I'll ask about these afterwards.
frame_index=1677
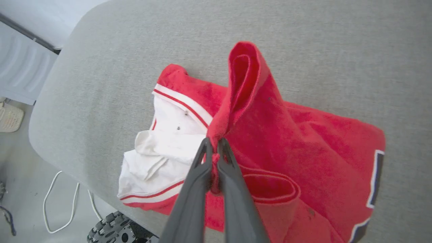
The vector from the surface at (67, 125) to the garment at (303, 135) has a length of 43 cm.
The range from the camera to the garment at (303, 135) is 15 cm.
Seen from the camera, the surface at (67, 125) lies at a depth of 33 cm.
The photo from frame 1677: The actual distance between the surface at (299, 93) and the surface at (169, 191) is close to 19 cm.
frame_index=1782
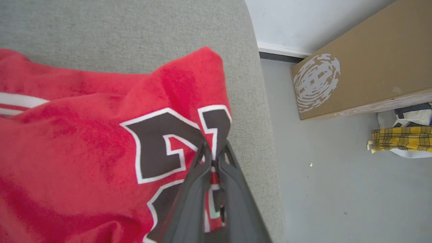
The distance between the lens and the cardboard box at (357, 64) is 48 cm.
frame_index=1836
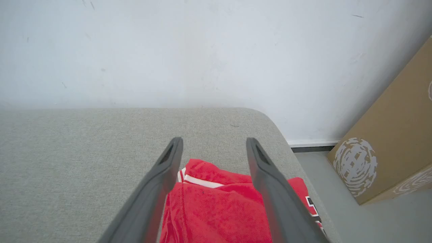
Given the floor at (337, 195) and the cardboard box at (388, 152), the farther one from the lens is the floor.
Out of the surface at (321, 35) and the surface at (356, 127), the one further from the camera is the surface at (356, 127).
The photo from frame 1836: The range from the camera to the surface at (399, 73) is 48 cm.
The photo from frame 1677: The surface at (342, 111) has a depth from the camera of 16 cm.
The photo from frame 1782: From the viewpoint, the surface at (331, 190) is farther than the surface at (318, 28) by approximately 14 cm.
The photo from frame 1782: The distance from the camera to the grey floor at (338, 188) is 69 cm.
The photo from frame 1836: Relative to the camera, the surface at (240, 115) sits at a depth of 43 cm.
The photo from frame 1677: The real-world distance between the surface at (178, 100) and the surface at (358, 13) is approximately 24 cm.
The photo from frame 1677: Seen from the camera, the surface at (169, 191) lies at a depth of 20 cm.
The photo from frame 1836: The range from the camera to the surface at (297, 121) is 66 cm.
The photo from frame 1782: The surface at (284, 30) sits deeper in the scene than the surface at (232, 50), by 32 cm.
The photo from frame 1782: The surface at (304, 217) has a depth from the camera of 62 cm.
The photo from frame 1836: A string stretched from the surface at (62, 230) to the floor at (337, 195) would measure 83 cm.
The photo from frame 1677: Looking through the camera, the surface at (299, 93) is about 18 cm away.
